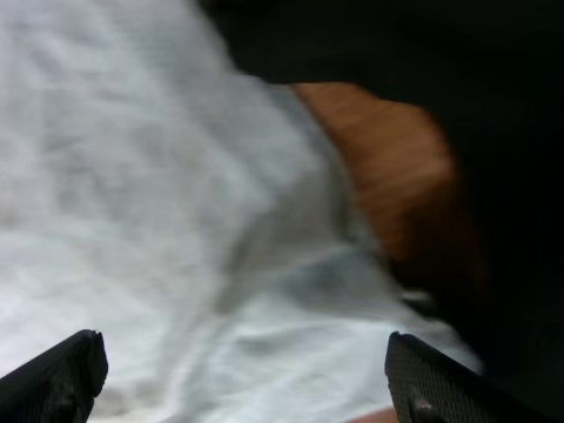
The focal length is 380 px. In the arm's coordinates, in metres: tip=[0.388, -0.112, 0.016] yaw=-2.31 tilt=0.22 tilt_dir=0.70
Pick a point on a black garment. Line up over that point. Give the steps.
Black garment: pixel (509, 66)
Where the gripper would land: (263, 290)
Offset right in the picture ≈ 0.051 m
Offset up in the picture ≈ 0.066 m
Picture right, in the arm's axes = (cos(yaw), sin(yaw)) = (cos(-2.31), sin(-2.31)) = (-0.674, -0.739)
Picture up, in the arm's axes = (-sin(yaw), cos(yaw)) = (0.739, -0.674)
Move = offset right · picture right + offset up · picture up = 0.051 · (-0.674, -0.739) + 0.066 · (0.739, -0.674) = (0.014, -0.082) m
Goal = tip + move = (0.388, -0.112) + (0.014, -0.082) = (0.402, -0.194) m
Length of the move = √(0.014² + (-0.082)²) = 0.083 m
Already lined up (within 0.02 m)? 0.083 ≥ 0.02, so no
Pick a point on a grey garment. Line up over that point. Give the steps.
Grey garment: pixel (112, 199)
Where the gripper would land: (263, 290)
Offset right in the picture ≈ -0.048 m
Offset up in the picture ≈ 0.025 m
Picture right, in the arm's axes = (cos(yaw), sin(yaw)) = (cos(-2.31), sin(-2.31)) = (-0.674, -0.739)
Picture up, in the arm's axes = (-sin(yaw), cos(yaw)) = (0.739, -0.674)
Move = offset right · picture right + offset up · picture up = -0.048 · (-0.674, -0.739) + 0.025 · (0.739, -0.674) = (0.051, 0.019) m
Goal = tip + move = (0.388, -0.112) + (0.051, 0.019) = (0.439, -0.093) m
Length of the move = √(0.051² + 0.019²) = 0.054 m
Already lined up (within 0.02 m)? 0.054 ≥ 0.02, so no
